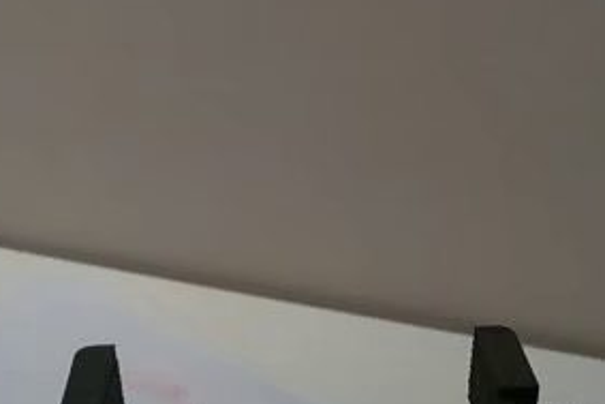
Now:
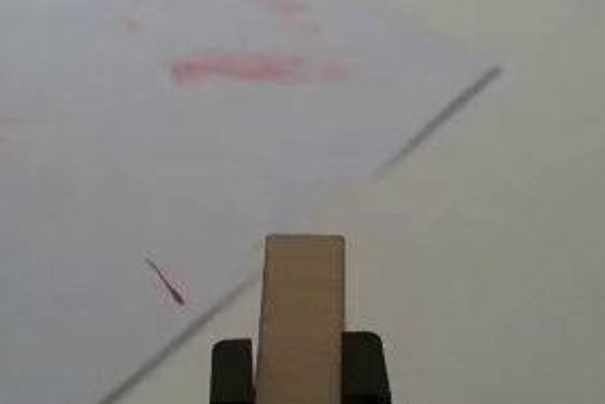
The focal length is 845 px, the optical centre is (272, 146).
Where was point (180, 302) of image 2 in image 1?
out of view
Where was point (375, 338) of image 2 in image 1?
out of view
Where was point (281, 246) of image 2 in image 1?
out of view
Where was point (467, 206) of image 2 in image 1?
out of view
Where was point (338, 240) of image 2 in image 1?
out of view
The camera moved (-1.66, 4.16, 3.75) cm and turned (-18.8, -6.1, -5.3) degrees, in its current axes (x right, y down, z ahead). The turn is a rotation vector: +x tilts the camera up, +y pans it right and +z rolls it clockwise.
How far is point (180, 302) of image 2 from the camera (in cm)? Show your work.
Match in image 1: out of view, so can't triangulate
Depth ≈ 26.9 cm
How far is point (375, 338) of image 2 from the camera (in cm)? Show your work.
Match in image 1: out of view, so can't triangulate
Depth ≈ 16.7 cm
